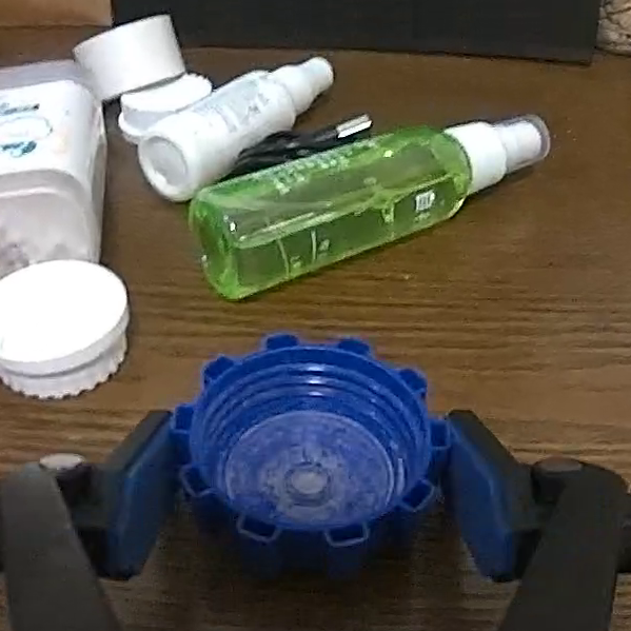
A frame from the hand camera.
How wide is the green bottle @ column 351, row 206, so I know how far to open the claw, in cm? I'd estimate 3.3 cm.
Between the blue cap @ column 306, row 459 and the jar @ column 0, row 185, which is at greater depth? The jar sits farther back.
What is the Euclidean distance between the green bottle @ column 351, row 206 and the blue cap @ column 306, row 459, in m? Around 0.102 m.
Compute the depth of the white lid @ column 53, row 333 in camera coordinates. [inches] About 7.6 in from the camera.
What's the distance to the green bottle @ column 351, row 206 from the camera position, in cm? The green bottle @ column 351, row 206 sits about 22.7 cm away.
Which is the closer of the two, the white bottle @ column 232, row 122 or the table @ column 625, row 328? Closer: the table
